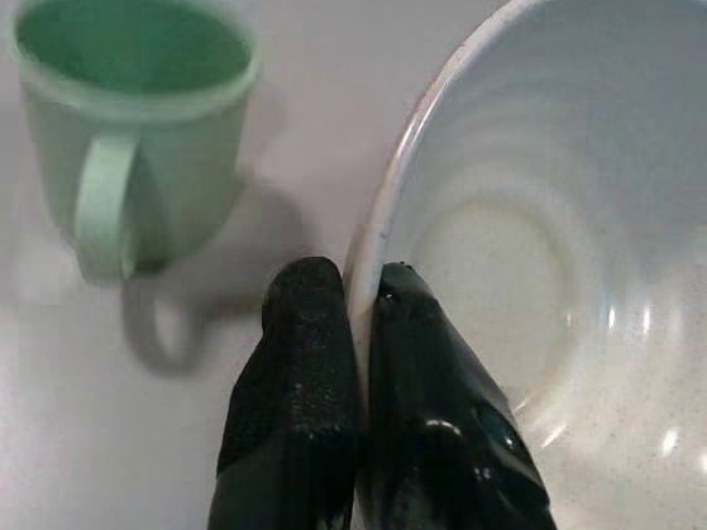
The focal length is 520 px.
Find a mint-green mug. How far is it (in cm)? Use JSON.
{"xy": [138, 167], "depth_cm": 18.4}
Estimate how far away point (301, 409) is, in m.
0.061
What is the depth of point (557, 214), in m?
0.151
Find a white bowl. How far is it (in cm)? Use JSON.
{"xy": [543, 192], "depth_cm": 14.6}
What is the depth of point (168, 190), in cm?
20.3
